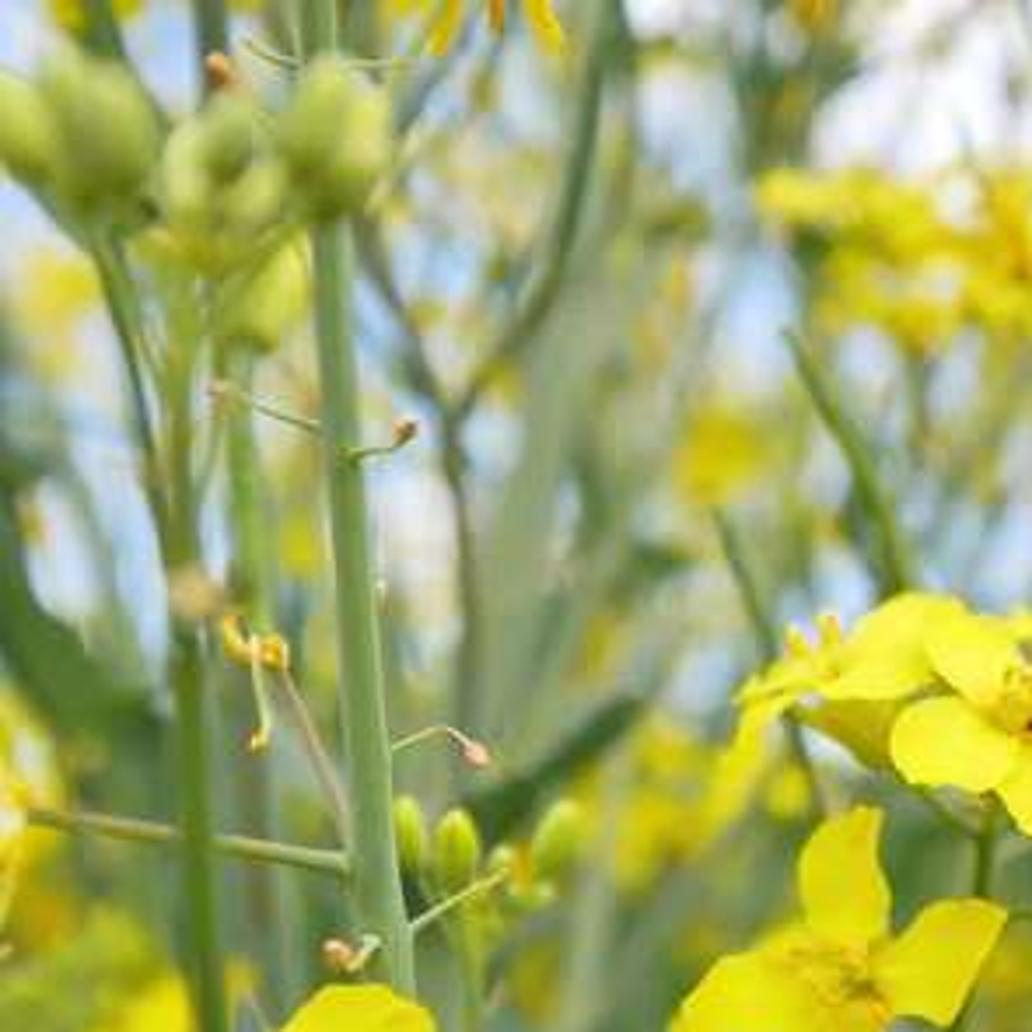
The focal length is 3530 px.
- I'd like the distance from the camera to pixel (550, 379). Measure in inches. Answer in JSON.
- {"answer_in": 13.1}
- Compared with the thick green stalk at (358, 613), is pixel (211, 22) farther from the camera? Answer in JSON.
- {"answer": true}
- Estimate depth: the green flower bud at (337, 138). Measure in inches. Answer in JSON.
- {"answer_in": 7.3}
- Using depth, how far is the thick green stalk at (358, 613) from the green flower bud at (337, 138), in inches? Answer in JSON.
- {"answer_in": 1.1}
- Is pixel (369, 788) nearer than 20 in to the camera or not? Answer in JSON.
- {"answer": true}
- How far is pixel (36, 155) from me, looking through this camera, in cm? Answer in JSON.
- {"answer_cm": 19.0}
